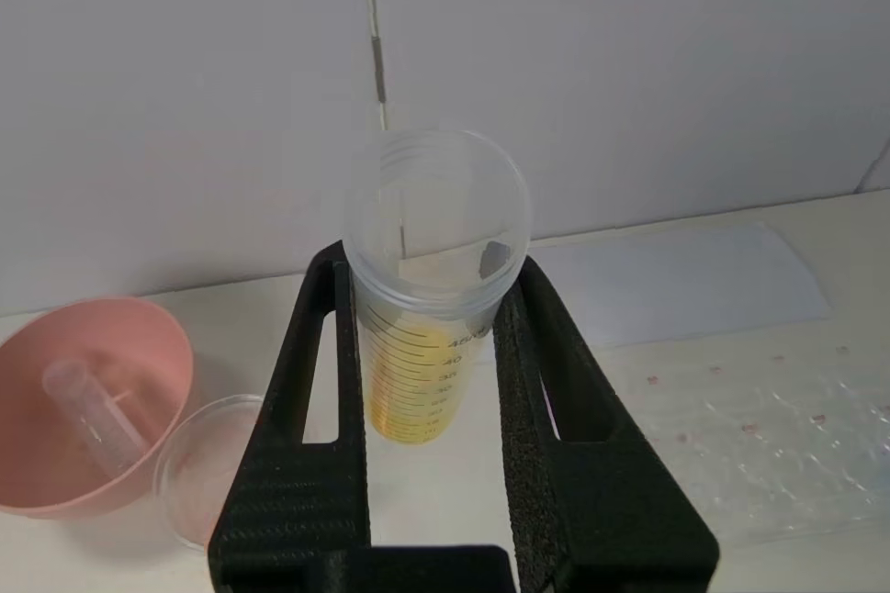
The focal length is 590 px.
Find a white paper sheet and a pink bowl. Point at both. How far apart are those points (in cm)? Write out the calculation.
White paper sheet: pixel (680, 283), depth ≈ 45.9 cm
Pink bowl: pixel (27, 471), depth ≈ 38.4 cm
Gap in the image plane ≈ 48.0 cm
Depth gap = 45.9 − 38.4 = 7.5 cm
Distance = √(gap in the image plane² + depth gap²) = √(48.0² + 7.5²) = 48.6 cm
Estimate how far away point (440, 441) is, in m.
0.400
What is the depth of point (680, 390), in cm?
40.2
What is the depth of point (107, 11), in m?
0.329
